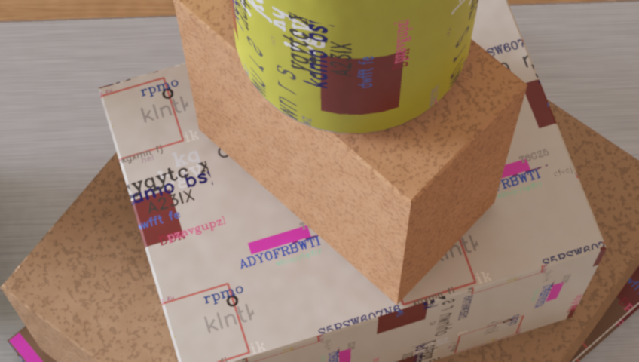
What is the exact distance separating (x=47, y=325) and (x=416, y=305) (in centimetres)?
16.5

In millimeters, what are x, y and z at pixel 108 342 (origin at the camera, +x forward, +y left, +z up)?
(613, 80, -61)

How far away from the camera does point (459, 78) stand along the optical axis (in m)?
0.45

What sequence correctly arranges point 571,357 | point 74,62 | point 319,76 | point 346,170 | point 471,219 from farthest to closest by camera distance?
1. point 74,62
2. point 571,357
3. point 471,219
4. point 346,170
5. point 319,76

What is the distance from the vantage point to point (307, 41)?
1.282 feet

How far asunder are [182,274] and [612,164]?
0.19 m

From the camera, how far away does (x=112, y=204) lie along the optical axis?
24.89 inches

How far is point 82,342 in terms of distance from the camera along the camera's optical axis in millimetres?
613

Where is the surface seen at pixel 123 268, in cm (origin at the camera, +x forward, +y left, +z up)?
(62.3, 7.5, -3.4)

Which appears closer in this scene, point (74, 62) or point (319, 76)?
point (319, 76)

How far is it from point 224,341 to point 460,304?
81 millimetres

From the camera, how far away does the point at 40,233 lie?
755 millimetres

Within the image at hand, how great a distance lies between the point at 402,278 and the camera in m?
0.50

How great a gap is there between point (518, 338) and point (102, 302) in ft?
0.52

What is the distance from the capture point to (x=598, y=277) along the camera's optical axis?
621mm

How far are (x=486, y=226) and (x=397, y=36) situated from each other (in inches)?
6.47

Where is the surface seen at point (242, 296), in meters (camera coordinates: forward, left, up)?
(0.531, 0.025, -0.038)

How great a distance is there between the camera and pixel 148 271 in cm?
62.3

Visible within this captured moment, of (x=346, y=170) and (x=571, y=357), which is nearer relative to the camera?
(x=346, y=170)

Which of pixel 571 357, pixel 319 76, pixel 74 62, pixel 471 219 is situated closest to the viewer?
pixel 319 76

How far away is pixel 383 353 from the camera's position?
0.57 m

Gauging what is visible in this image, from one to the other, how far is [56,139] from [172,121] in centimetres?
23.2

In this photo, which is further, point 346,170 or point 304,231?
point 304,231
